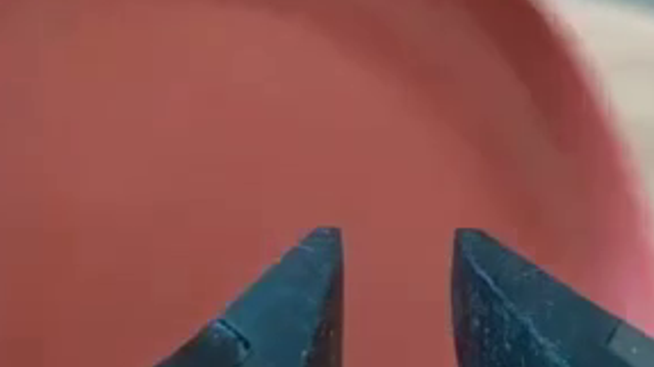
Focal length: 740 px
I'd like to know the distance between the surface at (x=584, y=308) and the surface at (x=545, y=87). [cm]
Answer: 14.8 centimeters
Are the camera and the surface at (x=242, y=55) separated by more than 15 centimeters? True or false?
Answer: true
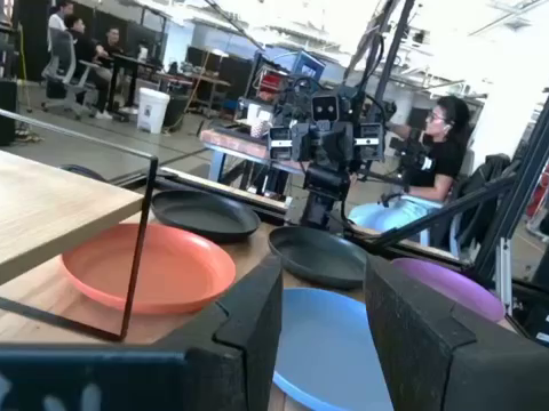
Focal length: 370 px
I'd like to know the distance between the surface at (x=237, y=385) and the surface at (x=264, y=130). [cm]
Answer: 199.8 centimeters
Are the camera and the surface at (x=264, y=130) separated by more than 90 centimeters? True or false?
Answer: true
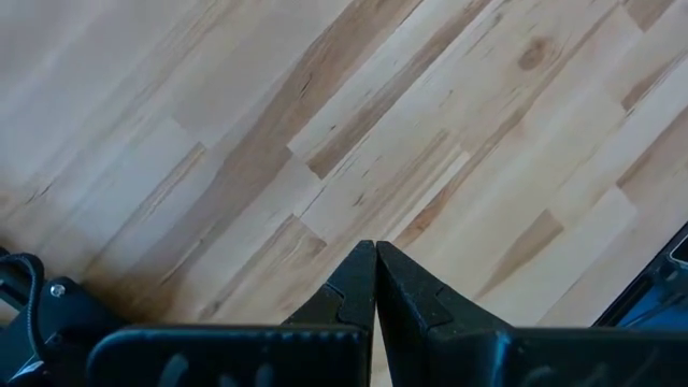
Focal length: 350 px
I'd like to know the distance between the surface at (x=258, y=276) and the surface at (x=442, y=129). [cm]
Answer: 21.7 centimeters
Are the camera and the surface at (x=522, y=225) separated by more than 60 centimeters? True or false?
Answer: false
